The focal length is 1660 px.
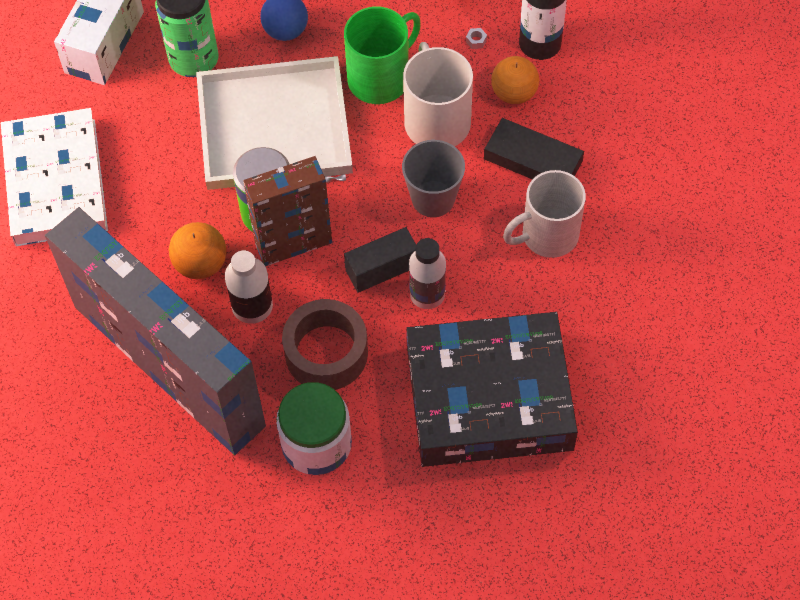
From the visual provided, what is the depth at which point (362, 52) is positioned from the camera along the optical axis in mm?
2309

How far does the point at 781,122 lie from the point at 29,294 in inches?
40.87

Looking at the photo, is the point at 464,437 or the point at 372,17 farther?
the point at 372,17

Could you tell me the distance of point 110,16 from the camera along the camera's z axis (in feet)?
7.45

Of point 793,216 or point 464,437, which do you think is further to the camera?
point 793,216

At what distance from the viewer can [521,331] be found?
6.754 feet

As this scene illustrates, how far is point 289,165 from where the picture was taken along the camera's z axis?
2.05m

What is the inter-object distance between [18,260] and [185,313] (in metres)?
0.37

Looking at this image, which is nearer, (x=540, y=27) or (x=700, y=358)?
(x=700, y=358)

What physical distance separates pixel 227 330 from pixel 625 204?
0.56m

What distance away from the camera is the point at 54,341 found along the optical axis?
2.13 metres

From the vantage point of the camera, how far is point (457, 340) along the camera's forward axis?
2054 millimetres

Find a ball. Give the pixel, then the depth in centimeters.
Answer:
(284, 18), 228.5 centimeters

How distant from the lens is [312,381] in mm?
2071

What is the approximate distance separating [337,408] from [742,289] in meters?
0.57

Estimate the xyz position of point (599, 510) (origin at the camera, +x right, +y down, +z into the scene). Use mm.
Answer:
(243, 256, 2014)

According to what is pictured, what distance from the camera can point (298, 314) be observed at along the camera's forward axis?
2.09 metres

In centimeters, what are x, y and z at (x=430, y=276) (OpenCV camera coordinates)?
(3.8, -2.9, 206.6)

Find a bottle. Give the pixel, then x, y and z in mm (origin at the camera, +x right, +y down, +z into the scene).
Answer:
[427,274], at (34, -32, 2063)
